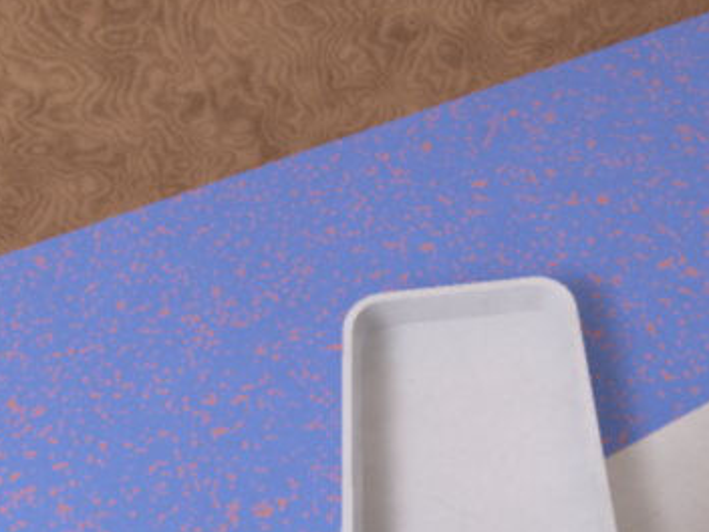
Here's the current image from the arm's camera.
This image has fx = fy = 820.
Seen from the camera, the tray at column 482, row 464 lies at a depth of 28.2 cm.
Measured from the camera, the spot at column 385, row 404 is 30.2 cm away.
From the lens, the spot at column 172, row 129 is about 60.0 cm away.
